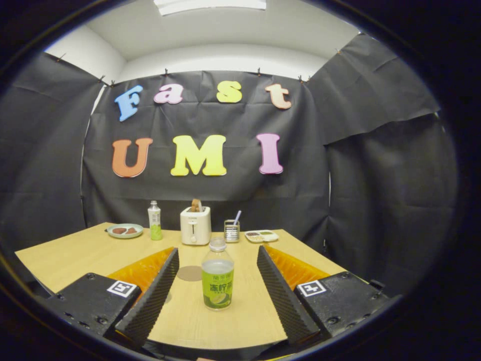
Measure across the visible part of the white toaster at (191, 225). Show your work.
Real span ≈ 12.1 cm
Edges: (180, 226), (210, 225)
Apparent span = √((210 − 180)² + (226 − 225)²) = 30 px
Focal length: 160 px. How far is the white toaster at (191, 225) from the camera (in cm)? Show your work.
Depth = focal length × real span ÷ apparent span = 160 × 12.1 ÷ 30 = 64.5 cm
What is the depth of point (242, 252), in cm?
53.4
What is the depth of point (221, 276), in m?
0.216
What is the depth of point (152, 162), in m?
0.899
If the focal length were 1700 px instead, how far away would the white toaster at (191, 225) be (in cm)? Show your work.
Depth = focal length × real span ÷ apparent span = 1700 × 12.1 ÷ 30 = 685.7 cm
